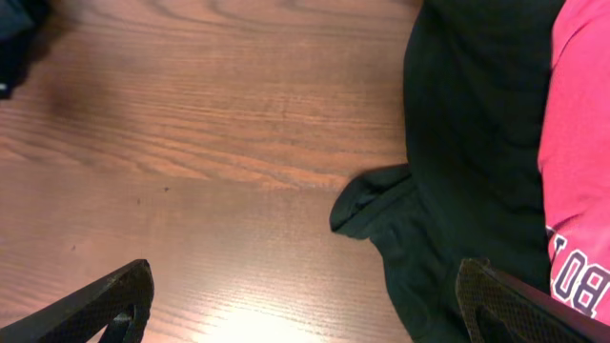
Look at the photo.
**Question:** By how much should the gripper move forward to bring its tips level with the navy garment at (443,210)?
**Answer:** It's 19.6 centimeters.

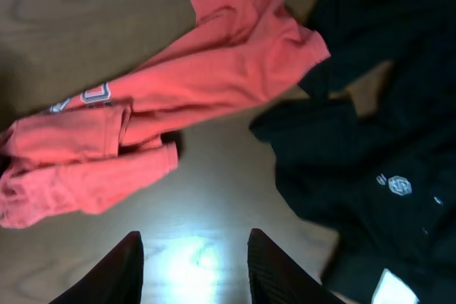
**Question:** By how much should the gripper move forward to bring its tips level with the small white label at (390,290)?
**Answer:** It's 20.2 centimeters.

